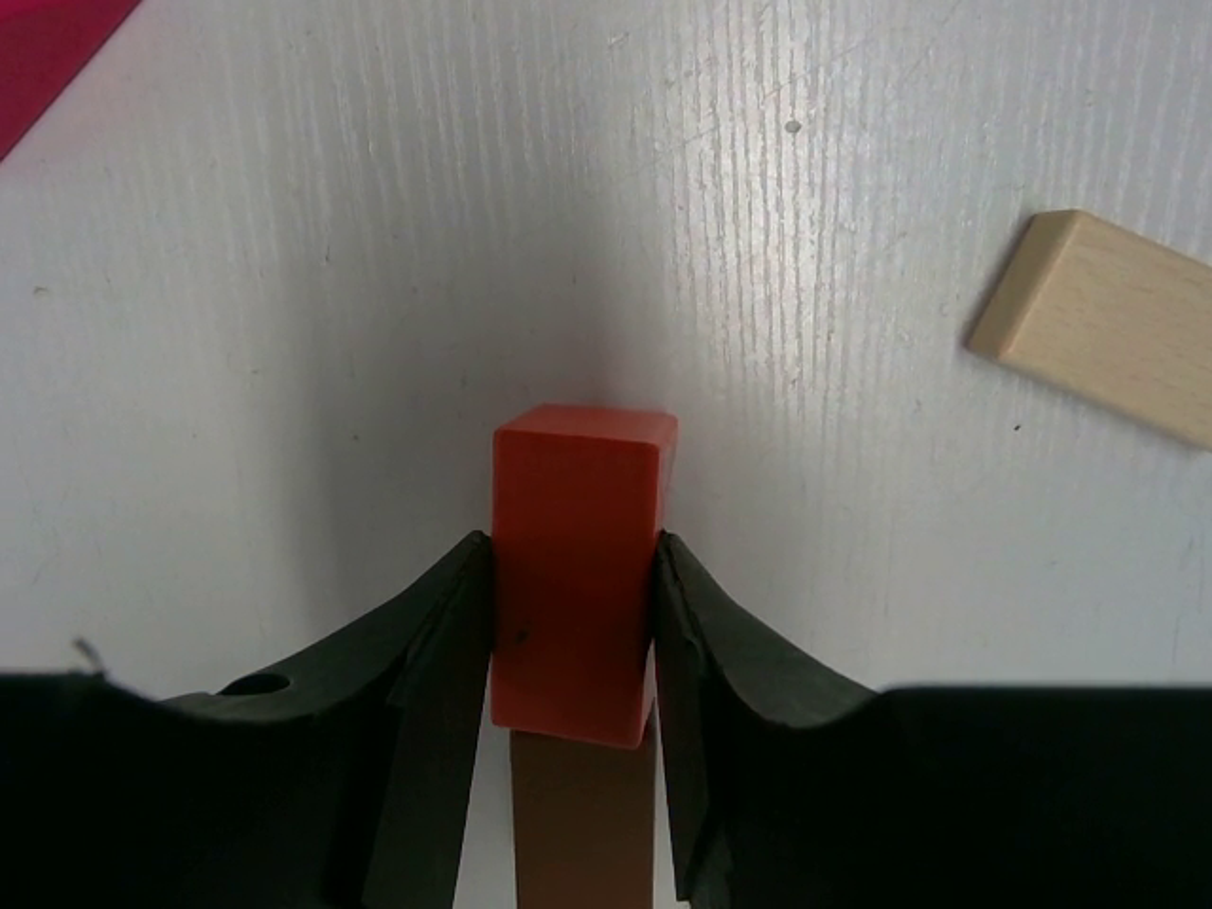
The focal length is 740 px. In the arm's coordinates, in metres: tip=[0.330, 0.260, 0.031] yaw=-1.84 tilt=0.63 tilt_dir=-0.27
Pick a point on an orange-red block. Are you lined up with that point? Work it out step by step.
Orange-red block: pixel (578, 472)
Where the gripper would land if lowered vertically: (575, 548)
Error right in the picture ≈ 0.001 m
Error up in the picture ≈ 0.020 m
Picture right, in the arm's axes = (cos(yaw), sin(yaw)) = (cos(-1.84), sin(-1.84)) = (-0.266, -0.964)
Picture up, in the arm's axes = (-sin(yaw), cos(yaw)) = (0.964, -0.266)
Move = error right × picture right + error up × picture up = 0.001 × (-0.266, -0.964) + 0.020 × (0.964, -0.266) = (0.019, -0.006) m
New position = tip + move = (0.330, 0.260) + (0.019, -0.006) = (0.349, 0.254) m
Distance to move = √(0.019² + (-0.006)²) = 0.01992 m
Lined up (within 0.02 m)? 0.01992 < 0.02, so yes
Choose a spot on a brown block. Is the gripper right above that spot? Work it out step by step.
Brown block: pixel (1101, 311)
Where the gripper would land if lowered vertically: (575, 548)
Error right in the picture ≈ 0.098 m
Error up in the picture ≈ 0.048 m
Picture right, in the arm's axes = (cos(yaw), sin(yaw)) = (cos(-1.84), sin(-1.84)) = (-0.266, -0.964)
Picture up, in the arm's axes = (-sin(yaw), cos(yaw)) = (0.964, -0.266)
Move = error right × picture right + error up × picture up = 0.098 × (-0.266, -0.964) + 0.048 × (0.964, -0.266) = (0.020, -0.107) m
New position = tip + move = (0.330, 0.260) + (0.020, -0.107) = (0.350, 0.153) m
Distance to move = √(0.020² + (-0.107)²) = 0.109 m
Lined up (within 0.02 m)? 0.109 ≥ 0.02, so no
